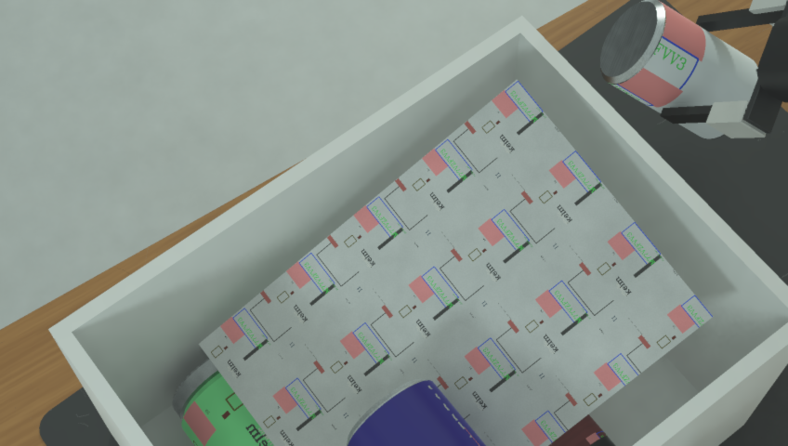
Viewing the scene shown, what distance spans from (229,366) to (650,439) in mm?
311

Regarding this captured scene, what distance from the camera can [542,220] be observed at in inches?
37.63

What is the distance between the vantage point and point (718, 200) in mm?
1186

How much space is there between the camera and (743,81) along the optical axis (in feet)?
3.577

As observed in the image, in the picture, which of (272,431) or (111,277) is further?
(111,277)

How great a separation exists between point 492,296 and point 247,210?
0.179 metres

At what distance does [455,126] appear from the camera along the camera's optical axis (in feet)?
3.449

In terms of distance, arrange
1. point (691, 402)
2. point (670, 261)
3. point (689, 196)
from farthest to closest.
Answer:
point (670, 261) > point (689, 196) > point (691, 402)

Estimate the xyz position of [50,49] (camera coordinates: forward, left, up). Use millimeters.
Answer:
(2241, 555, 280)

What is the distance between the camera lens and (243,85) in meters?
2.210

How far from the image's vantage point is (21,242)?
2089mm

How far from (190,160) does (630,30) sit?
46.27 inches

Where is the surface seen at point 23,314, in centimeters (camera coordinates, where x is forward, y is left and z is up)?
(203.6, 54.4, -13.4)

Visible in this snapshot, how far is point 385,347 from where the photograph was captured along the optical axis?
3.199 feet

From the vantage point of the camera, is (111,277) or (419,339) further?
(111,277)

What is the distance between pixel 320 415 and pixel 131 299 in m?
0.162

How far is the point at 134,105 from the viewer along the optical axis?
7.200 feet

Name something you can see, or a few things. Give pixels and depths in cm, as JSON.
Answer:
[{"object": "can", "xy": [674, 62], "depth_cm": 106.2}]
